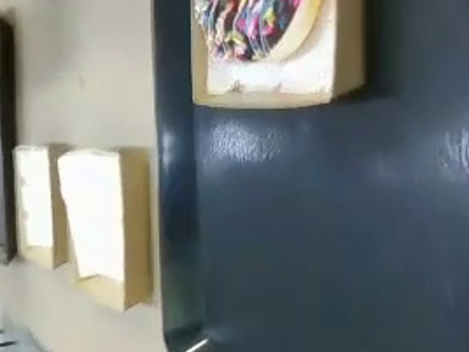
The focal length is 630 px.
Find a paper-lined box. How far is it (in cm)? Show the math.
Position in the image: (105, 183)
Opposite edges: (103, 149), (106, 305)
Span in the image = √((106 − 103)² + (305 − 149)²) = 156 px
True span ≈ 16.1 cm
Distance from the camera = focal length × true span / span in the image = 630 × 16.1 / 156 = 65.0 cm
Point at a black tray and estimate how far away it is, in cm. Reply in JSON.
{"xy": [326, 232], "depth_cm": 36.8}
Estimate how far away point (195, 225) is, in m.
0.491
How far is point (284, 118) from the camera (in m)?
0.391
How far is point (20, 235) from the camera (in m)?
0.869
